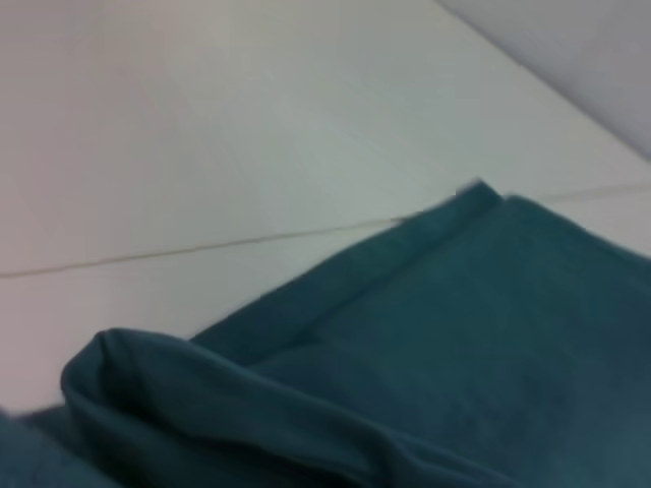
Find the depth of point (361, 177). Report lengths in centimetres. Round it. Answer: Looks like 50 cm.
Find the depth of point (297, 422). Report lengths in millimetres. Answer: Depth: 287 mm.
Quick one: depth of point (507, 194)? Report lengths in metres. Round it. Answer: It's roughly 0.56 m from the lens.
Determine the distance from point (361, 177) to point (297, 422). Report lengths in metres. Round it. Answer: ~0.26 m
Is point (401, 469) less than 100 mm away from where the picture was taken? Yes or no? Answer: no
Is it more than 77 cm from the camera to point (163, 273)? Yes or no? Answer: no
